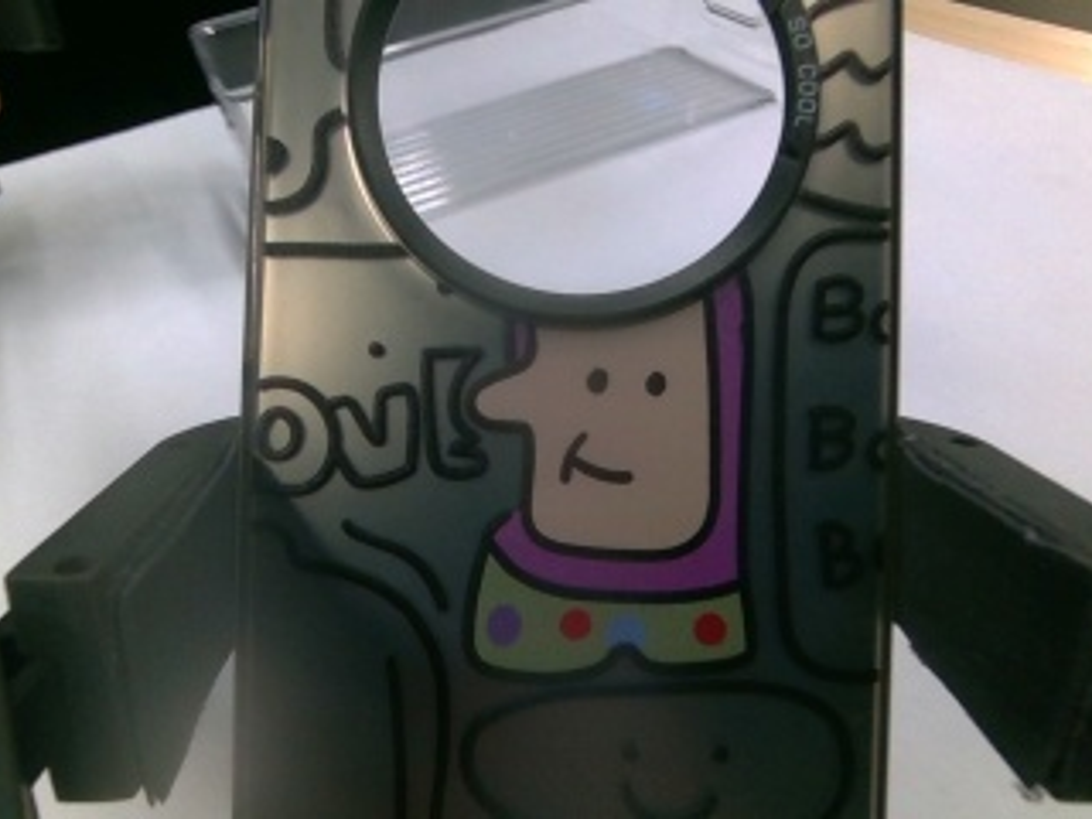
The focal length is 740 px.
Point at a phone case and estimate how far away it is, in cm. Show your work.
Pixel: (513, 298)
Edges: (247, 405), (888, 413)
Size in the image = √((888 − 247)² + (413 − 405)²) = 641 px
Real size ≈ 6.8 cm
Depth = focal length × real size / size in the image = 740 × 6.8 / 641 = 7.9 cm
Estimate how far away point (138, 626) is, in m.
0.06
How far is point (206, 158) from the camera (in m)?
0.41
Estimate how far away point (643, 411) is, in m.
0.08
